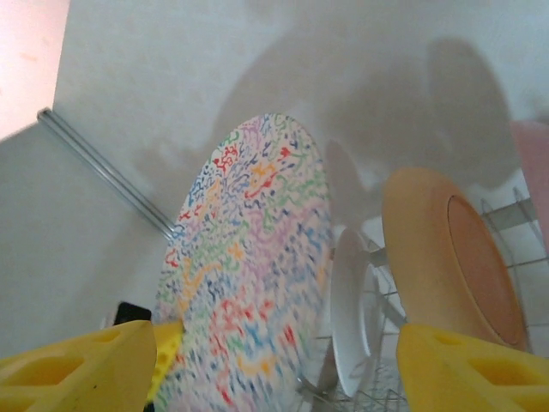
Which side would I find the speckled plate at pixel <244, 272> on relative to my fingers, left or right? Answer: Left
For this image, determine the depth of the speckled plate at pixel <244, 272>. Measure in cm. Round it. Answer: ~23 cm
